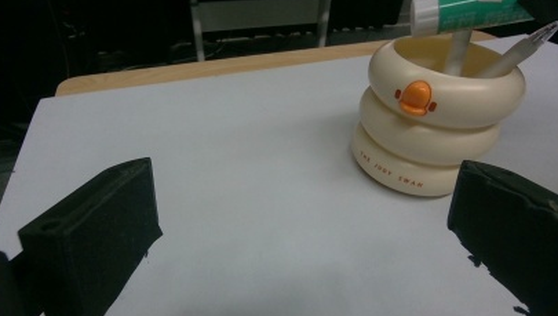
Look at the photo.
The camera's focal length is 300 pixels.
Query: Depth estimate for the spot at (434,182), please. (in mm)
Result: 222 mm
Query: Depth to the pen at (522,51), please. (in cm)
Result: 19 cm
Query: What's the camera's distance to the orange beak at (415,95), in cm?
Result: 19 cm
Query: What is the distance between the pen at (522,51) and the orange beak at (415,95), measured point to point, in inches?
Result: 3 in
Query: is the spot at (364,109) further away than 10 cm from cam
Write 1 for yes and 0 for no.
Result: 1
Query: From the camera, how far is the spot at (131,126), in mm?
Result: 298 mm
